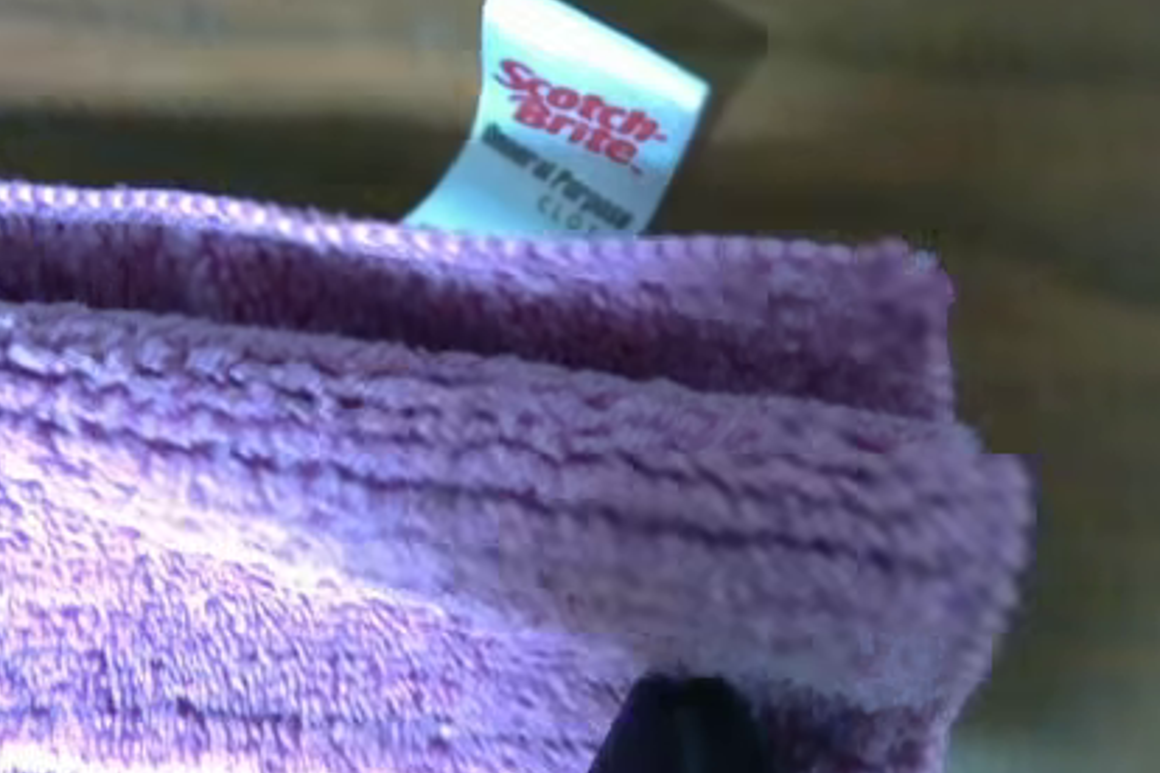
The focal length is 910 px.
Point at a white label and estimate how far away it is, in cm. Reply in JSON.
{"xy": [570, 158], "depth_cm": 9.1}
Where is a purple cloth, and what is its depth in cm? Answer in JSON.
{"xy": [281, 488], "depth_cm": 9.3}
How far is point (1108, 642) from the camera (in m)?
0.092
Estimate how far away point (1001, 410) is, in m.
0.090
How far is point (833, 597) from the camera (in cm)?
8.5
